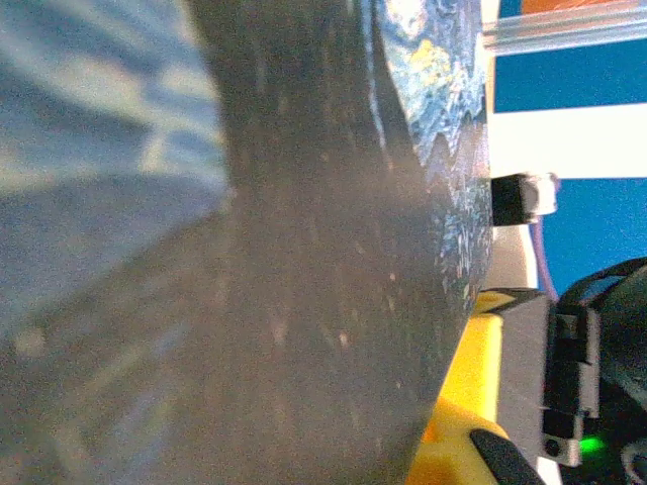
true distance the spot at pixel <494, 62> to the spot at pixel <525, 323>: 67 cm
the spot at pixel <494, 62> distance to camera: 66 cm
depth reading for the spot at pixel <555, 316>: 15 cm
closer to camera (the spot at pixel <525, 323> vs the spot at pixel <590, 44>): the spot at pixel <525, 323>
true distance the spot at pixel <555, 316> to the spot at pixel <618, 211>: 58 cm
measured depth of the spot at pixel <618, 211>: 60 cm
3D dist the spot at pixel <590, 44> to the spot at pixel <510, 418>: 71 cm
